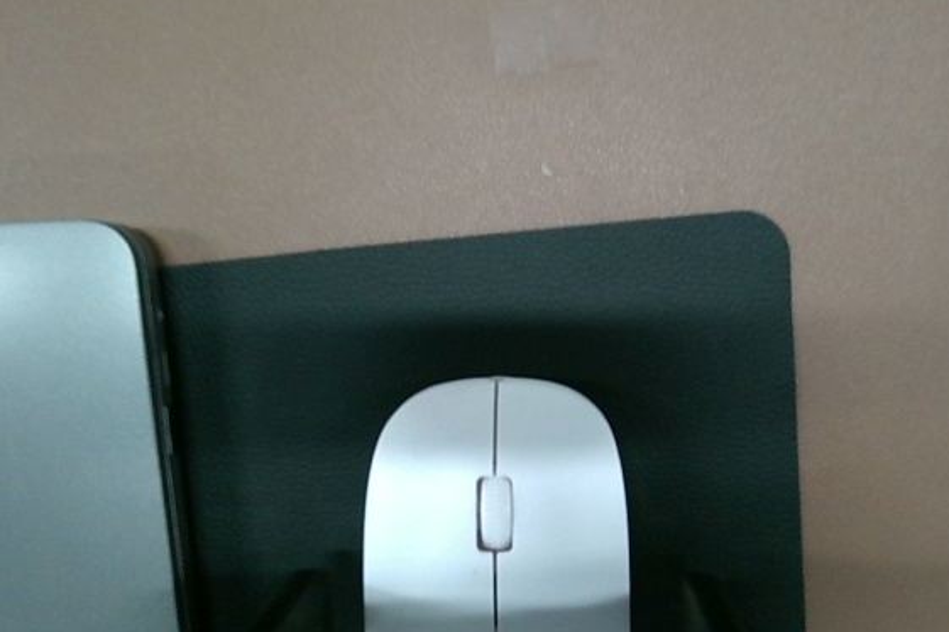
the phone offset above or below gripper aim (wrist camera) (inches; use signs: + is down) = -0.6
gap fingertips the mouse (inches) = 1.3
gripper lateral delta to the phone (inches; positive means left) = 3.6
